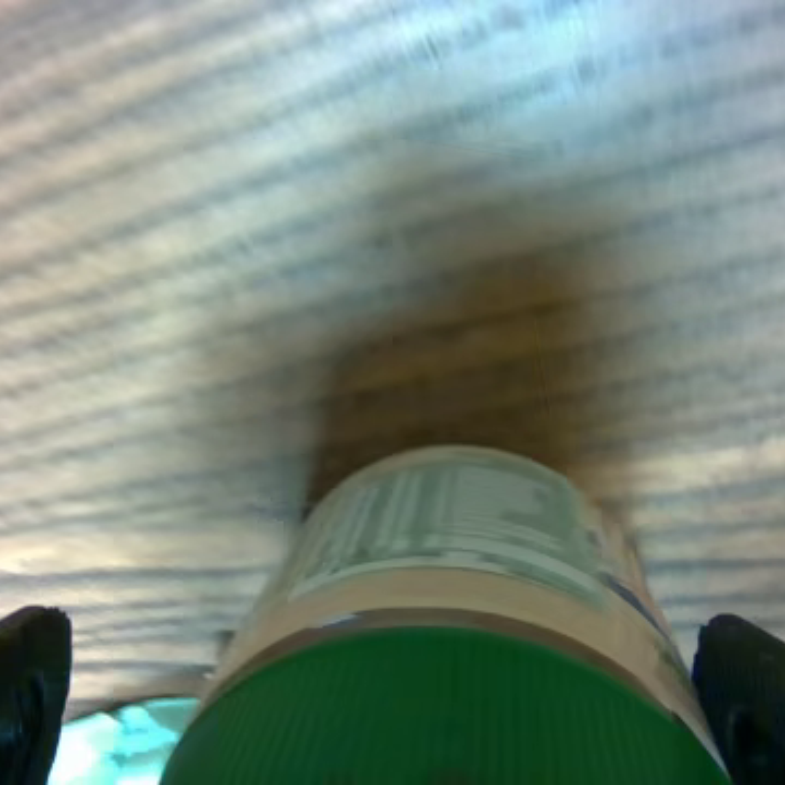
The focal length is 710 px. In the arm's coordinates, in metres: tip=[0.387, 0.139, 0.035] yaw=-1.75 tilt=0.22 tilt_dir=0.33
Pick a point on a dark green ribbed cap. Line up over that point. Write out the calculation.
Dark green ribbed cap: pixel (408, 705)
Spot straight below the gripper: (409, 522)
Offset right in the image ≈ 0.006 m
Offset up in the image ≈ 0.014 m, after correcting for the viewing angle (in raw pixels, the point is below the landing spot)
Image right, in the arm's axes = (cos(yaw), sin(yaw)) = (cos(-1.75), sin(-1.75)) = (-0.178, -0.984)
Image up, in the arm's axes = (-sin(yaw), cos(yaw)) = (0.984, -0.178)
Move = offset right · image right + offset up · image up = 0.006 · (-0.178, -0.984) + 0.014 · (0.984, -0.178) = (0.013, -0.008) m
New position = tip + move = (0.387, 0.139) + (0.013, -0.008) = (0.400, 0.131) m
Length of the move = √(0.013² + (-0.008)²) = 0.015 m
Lined up already (within 0.02 m)? 0.015 < 0.02, so yes
